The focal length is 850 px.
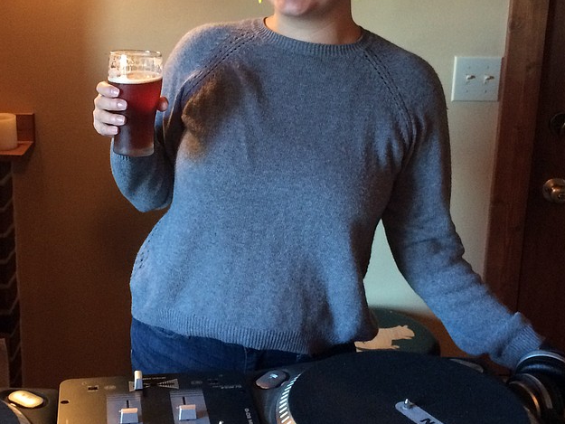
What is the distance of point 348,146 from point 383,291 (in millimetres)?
1160

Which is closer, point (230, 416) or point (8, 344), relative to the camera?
point (230, 416)

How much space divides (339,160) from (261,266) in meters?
0.20

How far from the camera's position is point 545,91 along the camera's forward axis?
2.25 metres

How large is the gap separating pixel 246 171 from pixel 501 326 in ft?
1.40

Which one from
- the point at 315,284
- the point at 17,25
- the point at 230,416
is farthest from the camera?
the point at 17,25

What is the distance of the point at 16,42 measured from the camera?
211 cm

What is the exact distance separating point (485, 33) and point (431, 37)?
14cm

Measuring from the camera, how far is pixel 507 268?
2.38 m

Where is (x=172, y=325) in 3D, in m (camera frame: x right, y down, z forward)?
(-0.17, 0.18, 1.33)

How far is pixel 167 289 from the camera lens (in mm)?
1330

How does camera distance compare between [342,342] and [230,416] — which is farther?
[342,342]

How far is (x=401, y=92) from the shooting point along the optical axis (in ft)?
4.40

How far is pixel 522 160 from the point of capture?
7.48 feet

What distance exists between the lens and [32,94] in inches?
84.6

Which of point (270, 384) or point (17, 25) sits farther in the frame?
point (17, 25)

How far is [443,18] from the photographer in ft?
7.19

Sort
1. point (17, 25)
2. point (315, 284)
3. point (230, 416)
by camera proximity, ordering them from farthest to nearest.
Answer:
point (17, 25) → point (315, 284) → point (230, 416)

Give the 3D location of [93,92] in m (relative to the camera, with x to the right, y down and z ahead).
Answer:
(-0.49, -0.31, 2.16)

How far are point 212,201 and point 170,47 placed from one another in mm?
970

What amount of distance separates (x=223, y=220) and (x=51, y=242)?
1.14 metres

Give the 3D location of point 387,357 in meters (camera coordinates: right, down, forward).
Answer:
(0.13, 0.18, 1.08)

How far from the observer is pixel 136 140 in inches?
46.2
